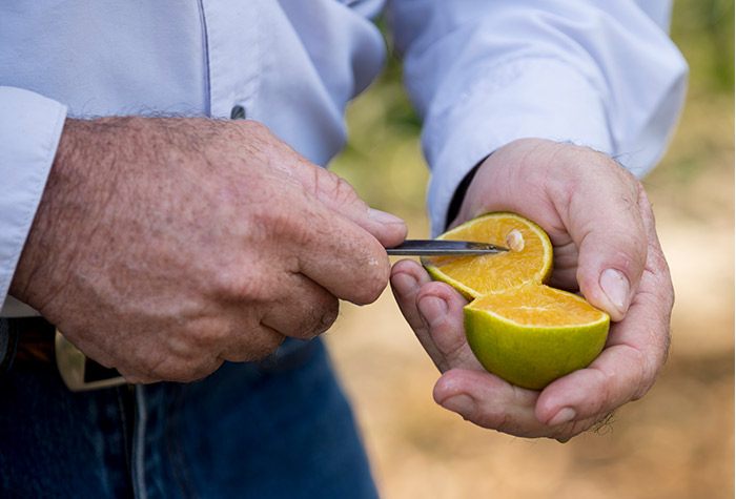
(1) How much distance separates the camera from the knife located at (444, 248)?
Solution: Approximately 0.710 meters.
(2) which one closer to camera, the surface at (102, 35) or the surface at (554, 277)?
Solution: That's the surface at (102, 35).
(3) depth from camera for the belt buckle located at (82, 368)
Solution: About 0.661 meters.
